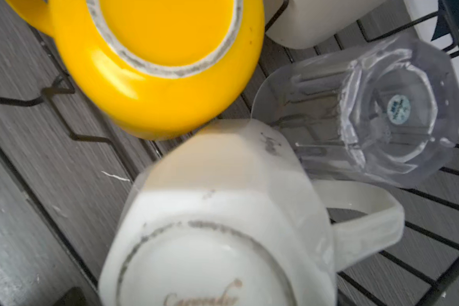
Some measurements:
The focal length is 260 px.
Q: Turn the picture upside down. Is the white mug at column 230, row 250 now to the right or left of the glossy yellow mug at column 149, row 15?
A: Left.
Q: To keep the white mug at column 230, row 250 from colliding with the glossy yellow mug at column 149, row 15, which sideways direction in the image should it not be moved, left or right?
A: Left.
